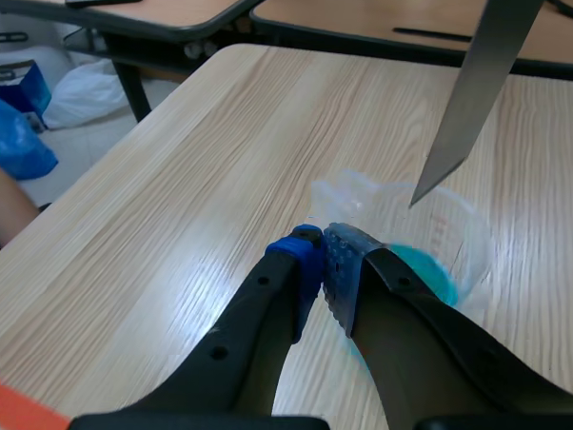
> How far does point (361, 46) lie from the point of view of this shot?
Around 61.1 centimetres.
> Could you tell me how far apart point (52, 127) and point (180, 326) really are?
Around 204.2 centimetres.
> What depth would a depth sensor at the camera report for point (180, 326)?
Around 28.0 centimetres.
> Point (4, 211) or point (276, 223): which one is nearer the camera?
Point (276, 223).
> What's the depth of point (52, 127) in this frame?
Around 191.5 centimetres.
